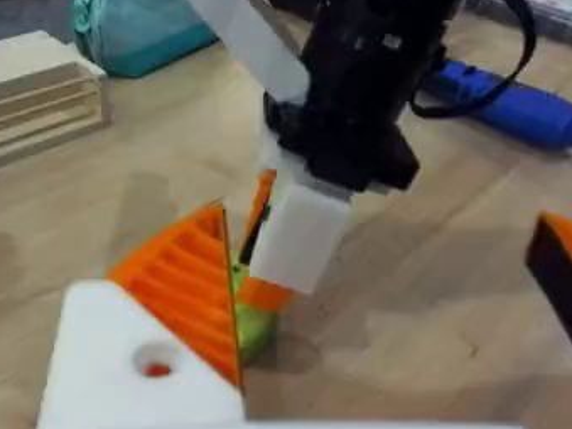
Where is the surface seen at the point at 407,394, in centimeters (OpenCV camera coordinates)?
(6.7, 10.0, 35.0)

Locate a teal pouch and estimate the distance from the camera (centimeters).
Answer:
[139, 16], 60.2 centimeters

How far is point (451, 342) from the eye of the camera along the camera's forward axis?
38.4 cm

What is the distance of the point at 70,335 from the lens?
0.13 meters

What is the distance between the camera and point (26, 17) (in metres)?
1.33

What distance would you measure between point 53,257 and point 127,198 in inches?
3.15

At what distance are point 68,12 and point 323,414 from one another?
1295mm

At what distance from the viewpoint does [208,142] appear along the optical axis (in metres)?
0.54

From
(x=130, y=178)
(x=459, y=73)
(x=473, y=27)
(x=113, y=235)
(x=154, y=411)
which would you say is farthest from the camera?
(x=473, y=27)

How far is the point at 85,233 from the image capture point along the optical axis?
426 mm

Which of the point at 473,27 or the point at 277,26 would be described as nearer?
the point at 277,26

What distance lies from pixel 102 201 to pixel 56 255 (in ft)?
0.21

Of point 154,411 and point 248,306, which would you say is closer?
point 154,411

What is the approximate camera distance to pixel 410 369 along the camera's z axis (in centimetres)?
36.4

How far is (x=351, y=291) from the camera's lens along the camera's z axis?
0.41 metres

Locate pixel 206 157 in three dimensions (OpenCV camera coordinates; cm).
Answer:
(-6.8, -4.8, 51.6)

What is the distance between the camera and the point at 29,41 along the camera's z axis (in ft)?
1.79

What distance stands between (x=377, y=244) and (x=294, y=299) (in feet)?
0.28
